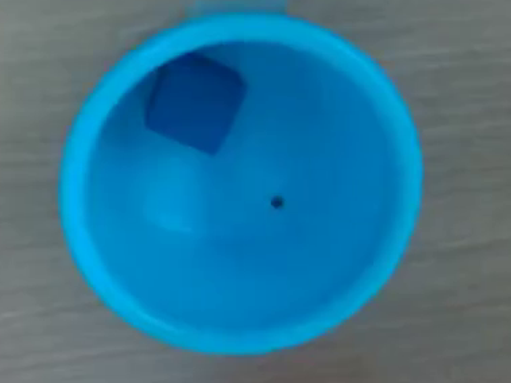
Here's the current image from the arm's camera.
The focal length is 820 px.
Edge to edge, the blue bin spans 100 mm.
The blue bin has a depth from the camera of 302 mm.
